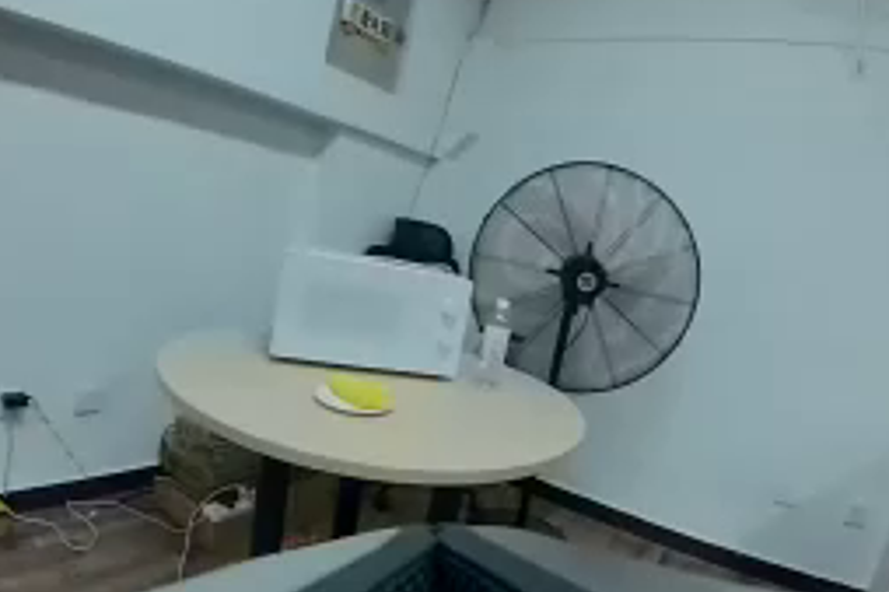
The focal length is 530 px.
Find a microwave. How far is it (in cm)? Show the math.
Pixel: (351, 313)
Opposite edges: (278, 301), (469, 327)
Apparent span = sqrt((469 - 278)^2 + (327 - 301)^2) = 193 px
Real span: about 45.8 cm
Distance from the camera = focal length * real span / apparent span = 530 * 45.8 / 193 = 125.8 cm
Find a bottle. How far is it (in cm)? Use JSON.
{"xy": [498, 324], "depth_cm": 127.7}
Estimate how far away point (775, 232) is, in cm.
178.5
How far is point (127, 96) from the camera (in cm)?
150.1
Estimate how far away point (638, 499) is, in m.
2.015
